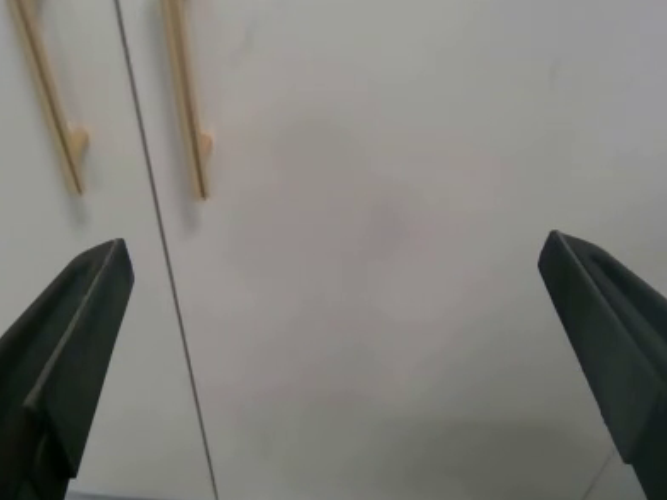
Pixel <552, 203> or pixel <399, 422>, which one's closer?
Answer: Pixel <552, 203>.
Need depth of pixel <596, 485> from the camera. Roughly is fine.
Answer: Roughly 590 millimetres.
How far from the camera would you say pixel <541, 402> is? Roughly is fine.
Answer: Roughly 501 millimetres.
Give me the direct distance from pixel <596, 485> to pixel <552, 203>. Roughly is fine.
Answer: Roughly 384 millimetres.
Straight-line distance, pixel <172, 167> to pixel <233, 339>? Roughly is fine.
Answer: Roughly 169 millimetres.
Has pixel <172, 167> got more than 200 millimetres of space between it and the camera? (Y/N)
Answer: Y.
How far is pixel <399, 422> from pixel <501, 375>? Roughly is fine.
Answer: Roughly 113 millimetres.
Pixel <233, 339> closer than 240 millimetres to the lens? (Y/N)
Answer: N.
